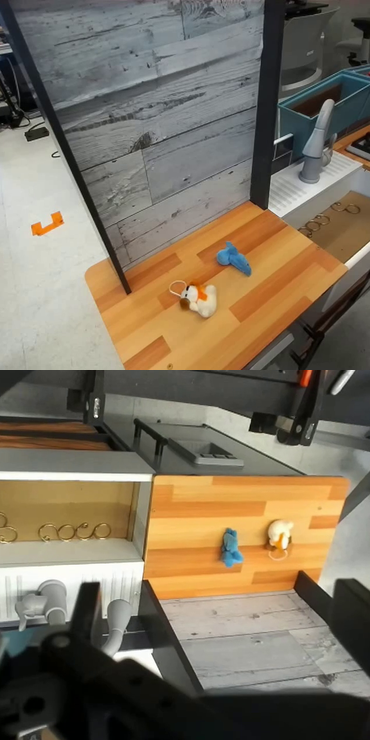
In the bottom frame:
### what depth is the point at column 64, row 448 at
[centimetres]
88.3 cm.

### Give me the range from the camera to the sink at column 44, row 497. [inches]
28.7 in.

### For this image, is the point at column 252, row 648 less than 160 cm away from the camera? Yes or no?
Yes.

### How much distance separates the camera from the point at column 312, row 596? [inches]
36.1 in.

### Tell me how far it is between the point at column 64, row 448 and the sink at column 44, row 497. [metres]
0.198 m.

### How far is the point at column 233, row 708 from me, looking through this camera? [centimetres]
9.0 cm.

